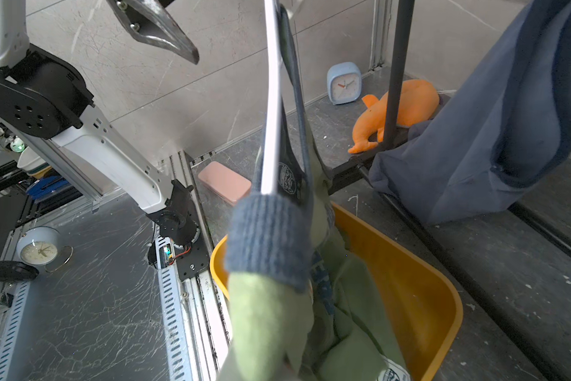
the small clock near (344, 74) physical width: 3.8 inches
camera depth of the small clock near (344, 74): 28.0 inches
